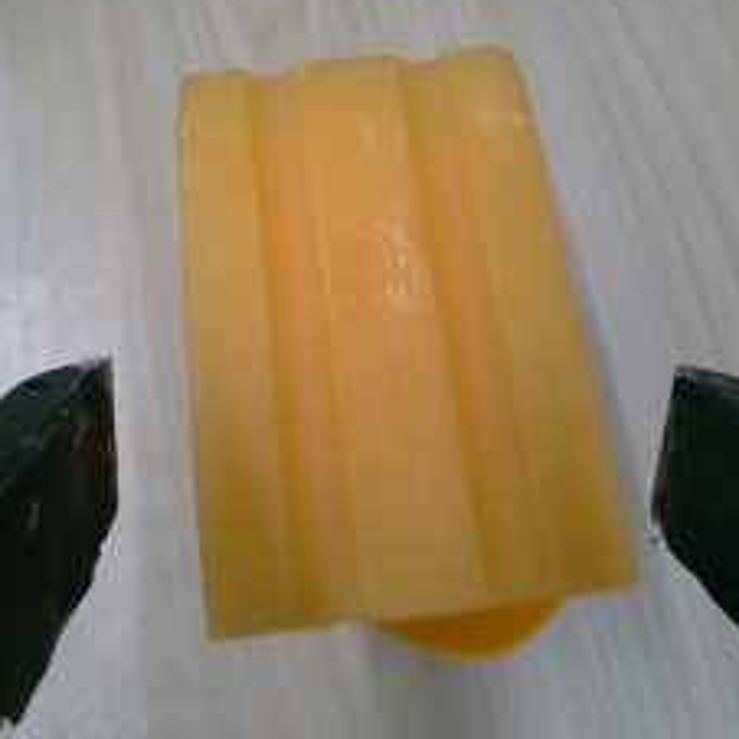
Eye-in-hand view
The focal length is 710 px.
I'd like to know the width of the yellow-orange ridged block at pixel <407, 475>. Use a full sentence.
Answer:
The yellow-orange ridged block at pixel <407, 475> has a width of 7.0 cm.
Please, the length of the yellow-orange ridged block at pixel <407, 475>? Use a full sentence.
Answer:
At its longest, the yellow-orange ridged block at pixel <407, 475> measures roughly 11.5 cm.
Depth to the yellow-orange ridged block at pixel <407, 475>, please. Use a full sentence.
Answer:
The estimated depth of the yellow-orange ridged block at pixel <407, 475> from the camera is 11.9 cm.
